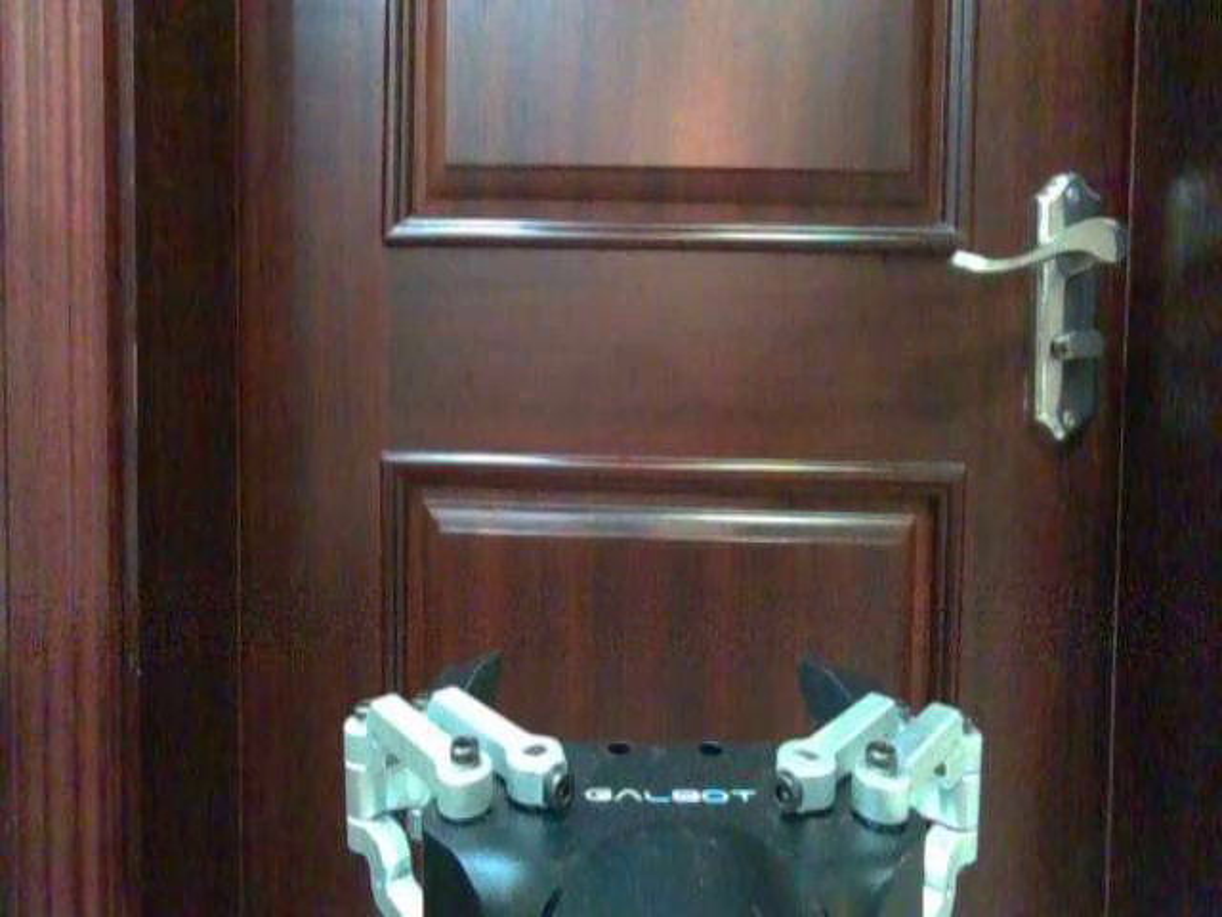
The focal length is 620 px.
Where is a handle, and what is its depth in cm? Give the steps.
Location: (1093, 239)
Edges: (974, 273), (1126, 235)
Span in pixels = √((1126 - 974)² + (273 - 235)²) = 157 px
Real span ≈ 10.5 cm
Distance from the camera = focal length × real span / span in pixels = 620 × 10.5 / 157 = 41.5 cm
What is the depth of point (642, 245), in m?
0.47
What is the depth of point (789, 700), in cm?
48.1
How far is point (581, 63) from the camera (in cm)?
47.3
